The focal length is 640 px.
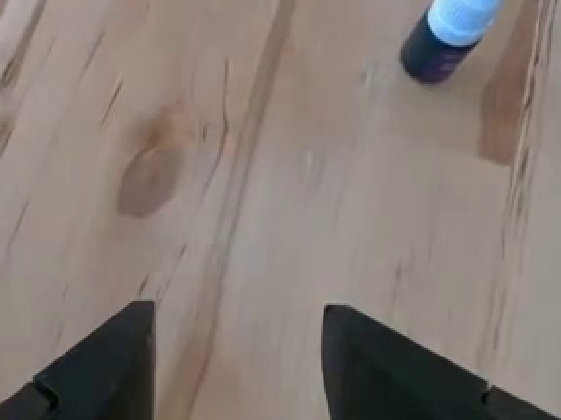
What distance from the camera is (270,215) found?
199 mm

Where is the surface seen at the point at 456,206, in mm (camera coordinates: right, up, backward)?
(55, 1, -211)

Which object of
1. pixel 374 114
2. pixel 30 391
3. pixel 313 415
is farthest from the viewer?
pixel 374 114

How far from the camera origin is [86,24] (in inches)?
8.19

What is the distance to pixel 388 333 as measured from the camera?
3.80 inches

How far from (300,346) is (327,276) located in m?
0.02

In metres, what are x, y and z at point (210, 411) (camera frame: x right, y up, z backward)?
(-0.020, -0.058, -0.179)

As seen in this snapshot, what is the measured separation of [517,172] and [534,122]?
0.79 inches

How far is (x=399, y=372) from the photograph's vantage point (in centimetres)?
8.1

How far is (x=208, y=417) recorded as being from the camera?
7.03 inches

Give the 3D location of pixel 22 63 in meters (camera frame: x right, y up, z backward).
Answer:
(-0.085, 0.048, -0.200)

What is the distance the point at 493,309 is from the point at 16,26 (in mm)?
178

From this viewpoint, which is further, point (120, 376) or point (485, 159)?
point (485, 159)

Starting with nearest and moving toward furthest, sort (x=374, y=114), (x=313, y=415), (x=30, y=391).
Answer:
(x=30, y=391) < (x=313, y=415) < (x=374, y=114)

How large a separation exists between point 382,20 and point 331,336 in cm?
15.4

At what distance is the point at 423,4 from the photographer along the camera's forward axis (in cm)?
23.1

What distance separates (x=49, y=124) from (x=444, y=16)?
0.12 metres

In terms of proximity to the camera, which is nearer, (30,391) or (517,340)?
(30,391)

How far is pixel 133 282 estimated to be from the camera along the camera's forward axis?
186 mm

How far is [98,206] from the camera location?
19.1 cm

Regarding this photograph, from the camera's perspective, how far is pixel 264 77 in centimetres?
21.3

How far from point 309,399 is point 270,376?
0.01 metres
